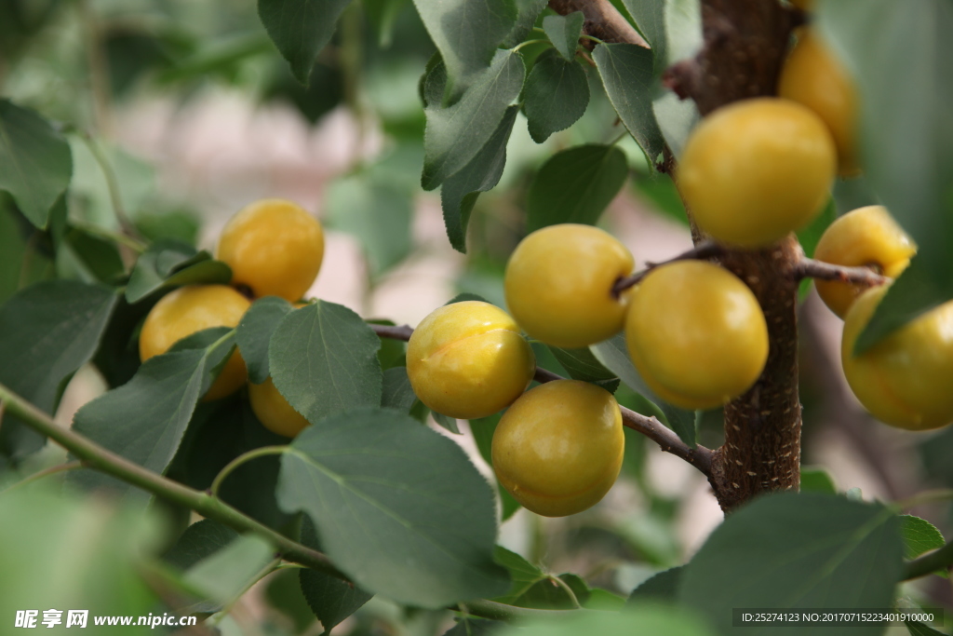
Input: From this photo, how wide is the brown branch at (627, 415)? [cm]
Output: Something like 0.6 centimeters.
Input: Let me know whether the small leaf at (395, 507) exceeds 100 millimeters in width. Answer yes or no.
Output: No
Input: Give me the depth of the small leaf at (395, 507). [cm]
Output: Approximately 31.2 centimeters.
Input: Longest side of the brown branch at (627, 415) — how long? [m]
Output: Estimated 0.118 meters.
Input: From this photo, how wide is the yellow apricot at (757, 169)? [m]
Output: Roughly 0.036 meters.
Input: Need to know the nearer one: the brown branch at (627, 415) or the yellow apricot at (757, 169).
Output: Closer: the yellow apricot
